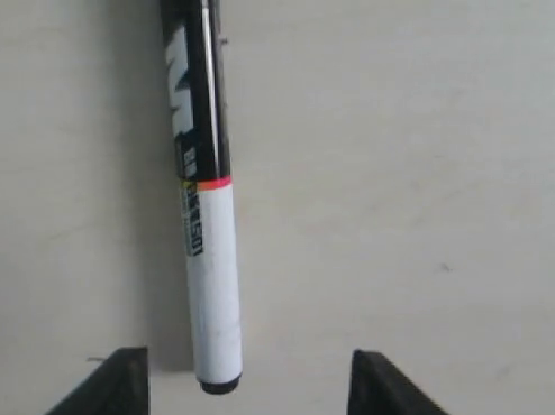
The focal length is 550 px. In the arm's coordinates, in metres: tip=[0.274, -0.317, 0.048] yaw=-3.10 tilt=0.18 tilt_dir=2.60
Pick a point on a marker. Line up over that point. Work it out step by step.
Marker: at (214, 291)
Spot straight below the gripper: (233, 288)
Offset right in the picture ≈ -0.005 m
Offset up in the picture ≈ -0.001 m
Picture right, in the arm's axes = (cos(yaw), sin(yaw)) = (cos(-3.10), sin(-3.10)) = (-0.999, -0.042)
Picture up, in the arm's axes = (-sin(yaw), cos(yaw)) = (0.042, -0.999)
Move = offset right * picture right + offset up * picture up = -0.005 * (-0.999, -0.042) + (-0.001) * (0.042, -0.999) = (0.005, 0.001) m
Goal = tip + move = (0.274, -0.317) + (0.005, 0.001) = (0.279, -0.316) m
Distance to move = sqrt(0.005^2 + 0.001^2) = 0.005 m
Lined up before moving (within 0.02 m)? 0.005 < 0.02, so yes
